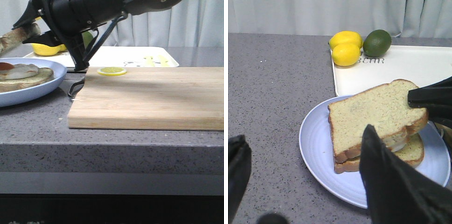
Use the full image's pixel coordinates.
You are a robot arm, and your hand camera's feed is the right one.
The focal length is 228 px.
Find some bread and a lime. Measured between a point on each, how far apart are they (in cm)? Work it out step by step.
Bread: at (376, 112), depth: about 34.0 cm
Lime: at (376, 43), depth: about 58.8 cm
Offset in the image plane: about 18.1 cm
Depth offset = 58.8 - 34.0 = 24.8 cm
Total distance = sqrt(offset in the image plane^2 + depth offset^2) = sqrt(18.1^2 + 24.8^2) = 30.7 cm
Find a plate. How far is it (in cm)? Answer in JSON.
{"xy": [319, 140], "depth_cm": 38.2}
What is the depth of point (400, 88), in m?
0.349
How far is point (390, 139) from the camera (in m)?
0.310
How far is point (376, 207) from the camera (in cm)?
9.4
